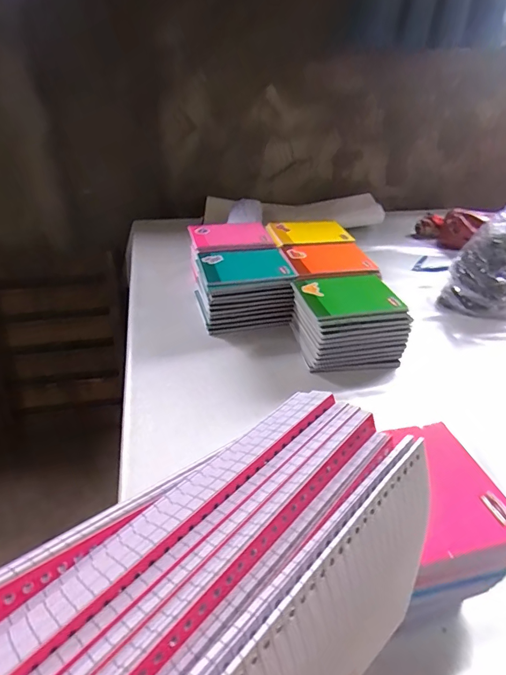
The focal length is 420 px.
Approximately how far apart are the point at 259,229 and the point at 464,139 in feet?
3.29

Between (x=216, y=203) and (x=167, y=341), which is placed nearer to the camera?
(x=167, y=341)

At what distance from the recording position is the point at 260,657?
139mm

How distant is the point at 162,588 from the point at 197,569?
1.4 centimetres

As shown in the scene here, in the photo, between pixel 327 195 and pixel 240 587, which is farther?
pixel 327 195

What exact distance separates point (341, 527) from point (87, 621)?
0.10m

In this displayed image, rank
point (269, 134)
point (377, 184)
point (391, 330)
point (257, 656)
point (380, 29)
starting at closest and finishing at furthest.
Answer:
point (257, 656) → point (391, 330) → point (380, 29) → point (269, 134) → point (377, 184)

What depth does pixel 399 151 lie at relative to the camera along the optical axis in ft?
5.18

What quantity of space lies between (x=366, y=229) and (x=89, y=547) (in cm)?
142.6

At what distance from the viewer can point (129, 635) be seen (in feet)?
0.46

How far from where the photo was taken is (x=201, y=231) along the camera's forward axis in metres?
1.10

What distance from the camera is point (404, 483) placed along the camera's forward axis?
8.12 inches

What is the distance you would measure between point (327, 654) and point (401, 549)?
62mm

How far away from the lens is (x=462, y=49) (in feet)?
4.32

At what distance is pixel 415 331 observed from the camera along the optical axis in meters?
0.98

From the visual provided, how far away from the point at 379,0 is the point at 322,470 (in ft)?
4.64

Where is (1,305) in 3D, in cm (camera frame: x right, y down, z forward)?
(-88.8, -11.5, 149.8)

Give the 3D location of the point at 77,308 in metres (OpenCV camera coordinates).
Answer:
(-0.644, -0.105, 1.555)

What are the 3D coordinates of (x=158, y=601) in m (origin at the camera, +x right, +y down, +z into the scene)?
(-0.033, 0.092, 0.149)

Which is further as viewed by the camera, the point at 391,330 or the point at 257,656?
the point at 391,330

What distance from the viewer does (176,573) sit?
0.16 metres

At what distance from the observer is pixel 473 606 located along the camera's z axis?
50.8 cm

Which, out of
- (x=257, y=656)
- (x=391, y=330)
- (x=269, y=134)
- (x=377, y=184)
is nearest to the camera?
(x=257, y=656)
